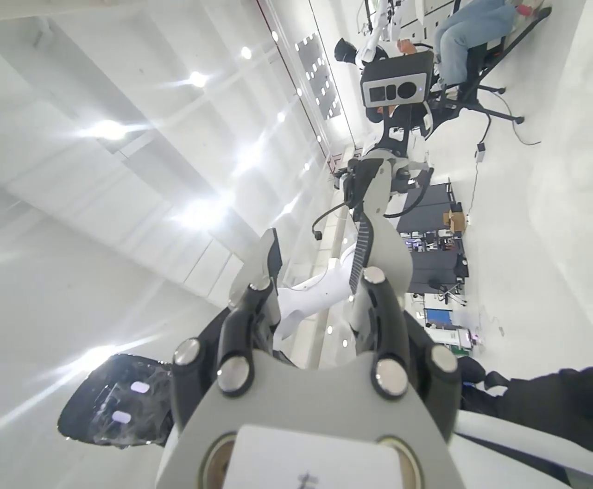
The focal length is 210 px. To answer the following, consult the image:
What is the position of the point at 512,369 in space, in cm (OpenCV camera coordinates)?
(211.1, 150.0, 219.9)

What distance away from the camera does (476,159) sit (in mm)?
2824

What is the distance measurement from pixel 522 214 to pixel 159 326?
5.233 metres

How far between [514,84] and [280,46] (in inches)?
216.27

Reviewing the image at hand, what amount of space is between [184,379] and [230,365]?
19 millimetres

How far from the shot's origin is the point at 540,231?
311 millimetres

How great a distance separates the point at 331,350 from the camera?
4.983m

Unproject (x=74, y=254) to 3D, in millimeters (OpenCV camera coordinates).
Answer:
(-3358, 360, 2890)

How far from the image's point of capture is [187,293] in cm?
394.2

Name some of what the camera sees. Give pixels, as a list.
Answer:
- zip tie [324,214]

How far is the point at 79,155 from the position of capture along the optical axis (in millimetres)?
2827

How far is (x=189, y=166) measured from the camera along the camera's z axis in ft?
12.329

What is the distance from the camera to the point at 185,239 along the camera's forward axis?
148.66 inches

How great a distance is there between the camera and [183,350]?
0.072 metres

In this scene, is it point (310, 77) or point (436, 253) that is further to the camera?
point (310, 77)

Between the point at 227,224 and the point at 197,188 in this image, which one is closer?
the point at 197,188

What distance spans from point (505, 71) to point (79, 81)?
498.3 centimetres

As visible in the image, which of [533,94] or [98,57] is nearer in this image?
[533,94]
